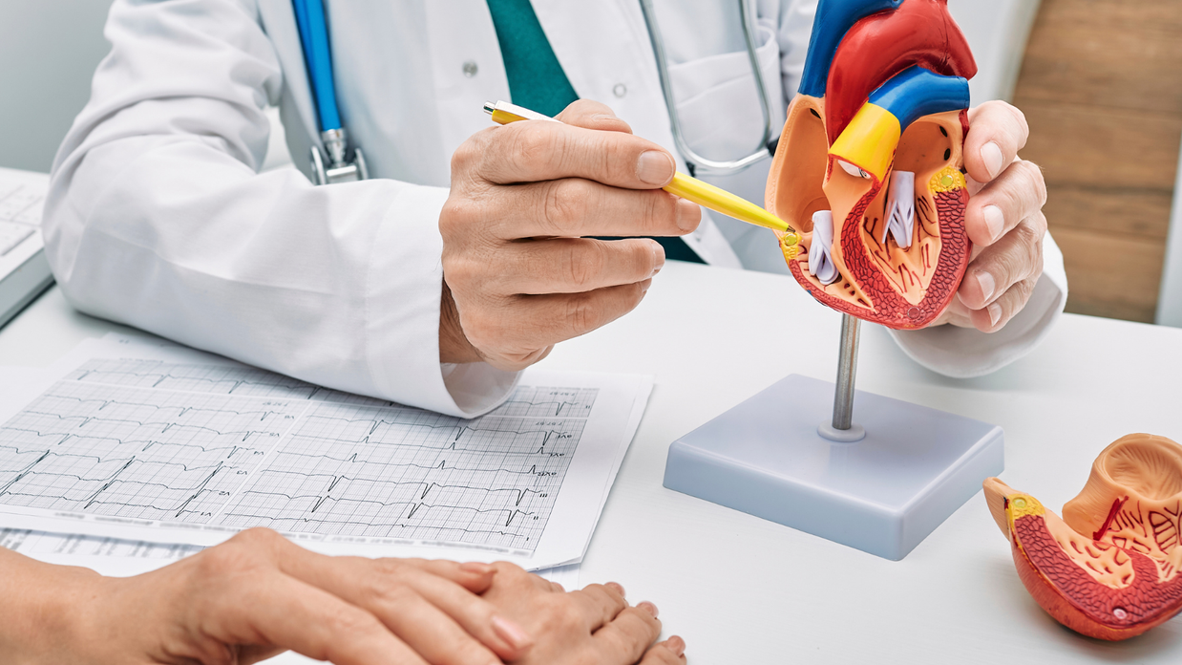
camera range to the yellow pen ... 43.9 centimeters.
